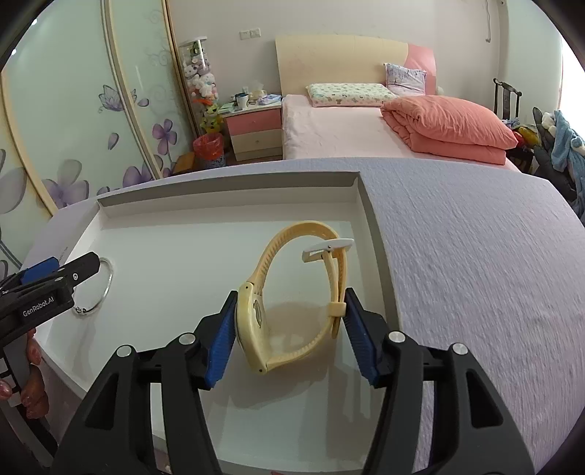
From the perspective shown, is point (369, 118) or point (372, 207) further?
point (369, 118)

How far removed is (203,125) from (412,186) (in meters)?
1.970

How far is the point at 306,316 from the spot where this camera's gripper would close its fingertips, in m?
0.017

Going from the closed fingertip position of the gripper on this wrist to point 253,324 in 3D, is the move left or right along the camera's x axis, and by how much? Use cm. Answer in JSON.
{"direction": "left", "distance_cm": 1.8}

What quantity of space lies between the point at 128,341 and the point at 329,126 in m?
1.258

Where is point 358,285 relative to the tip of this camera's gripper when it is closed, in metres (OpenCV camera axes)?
(0.044, -0.004, 0.016)

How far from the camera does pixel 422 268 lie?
0.151 m

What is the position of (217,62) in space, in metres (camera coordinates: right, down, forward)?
(-0.645, -1.522, 1.450)

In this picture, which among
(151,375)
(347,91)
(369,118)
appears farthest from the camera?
(347,91)

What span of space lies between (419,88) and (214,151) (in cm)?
186.4

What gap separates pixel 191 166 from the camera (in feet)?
4.936

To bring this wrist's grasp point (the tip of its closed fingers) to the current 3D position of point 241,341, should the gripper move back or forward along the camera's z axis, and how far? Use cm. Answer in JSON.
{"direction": "back", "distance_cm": 3.5}

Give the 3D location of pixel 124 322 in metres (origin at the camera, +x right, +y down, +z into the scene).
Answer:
(-0.136, 0.070, 0.136)

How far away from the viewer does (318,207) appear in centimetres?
20.0

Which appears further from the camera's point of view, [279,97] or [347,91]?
[279,97]

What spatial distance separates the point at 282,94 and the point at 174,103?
3.064 feet

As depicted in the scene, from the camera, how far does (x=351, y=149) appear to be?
921 millimetres

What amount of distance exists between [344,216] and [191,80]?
6.405 feet

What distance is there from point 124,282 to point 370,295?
0.678 feet

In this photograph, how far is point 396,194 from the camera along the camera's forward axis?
21.3 cm

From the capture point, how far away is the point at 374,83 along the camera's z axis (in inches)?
59.92

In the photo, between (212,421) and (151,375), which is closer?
(151,375)

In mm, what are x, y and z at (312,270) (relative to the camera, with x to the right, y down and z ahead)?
(15, 23, 159)

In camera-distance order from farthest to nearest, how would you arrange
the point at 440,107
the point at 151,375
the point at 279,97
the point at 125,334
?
1. the point at 279,97
2. the point at 440,107
3. the point at 125,334
4. the point at 151,375

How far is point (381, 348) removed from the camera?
7.1cm

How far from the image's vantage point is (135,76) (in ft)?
2.986

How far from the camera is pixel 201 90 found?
1461 mm
